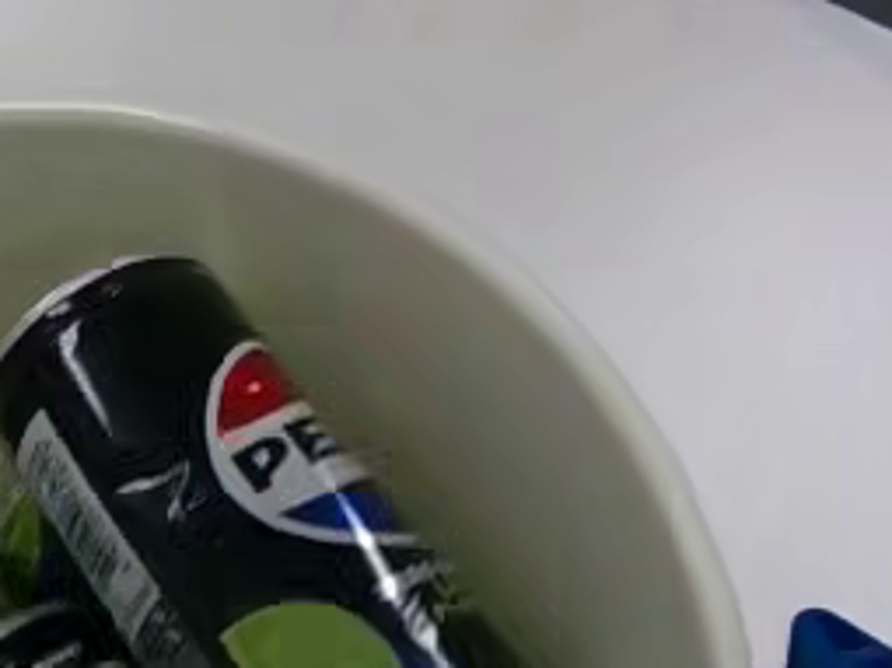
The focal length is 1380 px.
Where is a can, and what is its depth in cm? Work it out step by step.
Position in the image: (264, 592)
Opposite edges: (131, 652), (368, 478)
Size in the image = sqrt((368 - 131)**2 + (652 - 478)**2) = 294 px
Real size ~ 5.0 cm
Distance = focal length * real size / size in the image = 1380 * 5.0 / 294 = 23.5 cm
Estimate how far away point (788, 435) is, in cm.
49.7
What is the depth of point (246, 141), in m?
0.24
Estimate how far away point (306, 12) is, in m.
0.59
